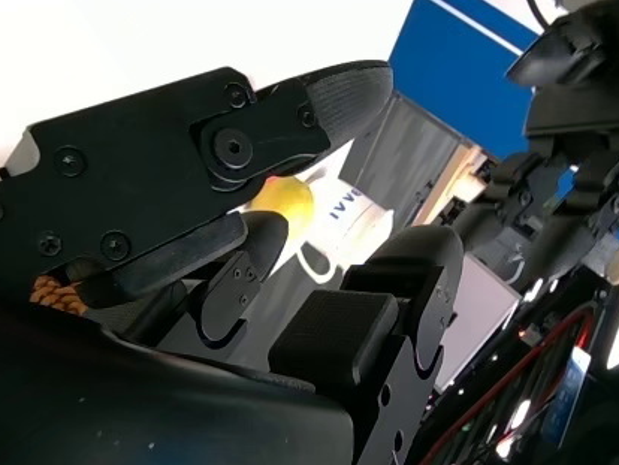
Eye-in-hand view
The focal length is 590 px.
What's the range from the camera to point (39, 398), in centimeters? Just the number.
5.9
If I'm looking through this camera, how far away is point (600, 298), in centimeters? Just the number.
436.5
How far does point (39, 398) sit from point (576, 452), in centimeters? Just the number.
403.7
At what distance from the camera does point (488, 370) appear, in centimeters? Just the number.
447.6
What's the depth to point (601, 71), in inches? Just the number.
12.4
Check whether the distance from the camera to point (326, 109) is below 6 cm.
No.
